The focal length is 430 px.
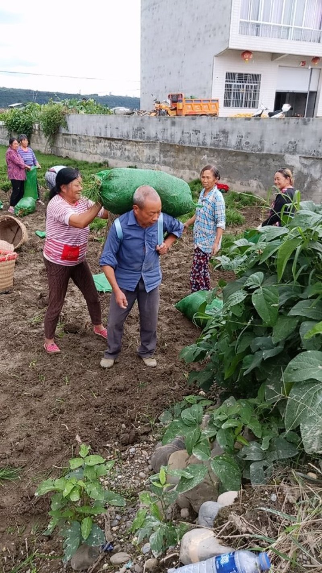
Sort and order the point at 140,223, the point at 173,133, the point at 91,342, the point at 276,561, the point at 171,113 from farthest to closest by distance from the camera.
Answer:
the point at 171,113, the point at 173,133, the point at 91,342, the point at 140,223, the point at 276,561

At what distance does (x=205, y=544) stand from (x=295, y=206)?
1.61 meters

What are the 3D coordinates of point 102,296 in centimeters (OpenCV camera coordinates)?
(-69, 12, 498)

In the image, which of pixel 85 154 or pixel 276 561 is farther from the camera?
pixel 85 154

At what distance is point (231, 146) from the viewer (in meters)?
9.10

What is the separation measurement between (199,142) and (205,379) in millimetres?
8387

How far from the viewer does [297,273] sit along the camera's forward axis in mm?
2111

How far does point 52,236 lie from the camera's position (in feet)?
11.3

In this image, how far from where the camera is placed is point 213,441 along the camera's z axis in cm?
223

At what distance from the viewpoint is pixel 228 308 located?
2227 millimetres

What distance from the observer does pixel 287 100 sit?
21.2 m

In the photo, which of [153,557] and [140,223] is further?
[140,223]

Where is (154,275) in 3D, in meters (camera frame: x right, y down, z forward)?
(-0.05, -0.08, 3.31)

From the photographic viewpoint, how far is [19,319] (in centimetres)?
446

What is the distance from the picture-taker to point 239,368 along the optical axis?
2.32 m

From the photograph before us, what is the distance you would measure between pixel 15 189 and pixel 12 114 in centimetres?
1486

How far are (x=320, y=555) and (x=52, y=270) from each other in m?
2.77

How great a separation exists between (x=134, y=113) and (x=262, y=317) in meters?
19.0

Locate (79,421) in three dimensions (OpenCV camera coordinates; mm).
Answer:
(-563, 937, 2949)

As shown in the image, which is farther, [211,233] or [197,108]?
[197,108]

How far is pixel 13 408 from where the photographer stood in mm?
3096

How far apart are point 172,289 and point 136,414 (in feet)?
7.81

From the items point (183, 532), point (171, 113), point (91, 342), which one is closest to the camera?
point (183, 532)
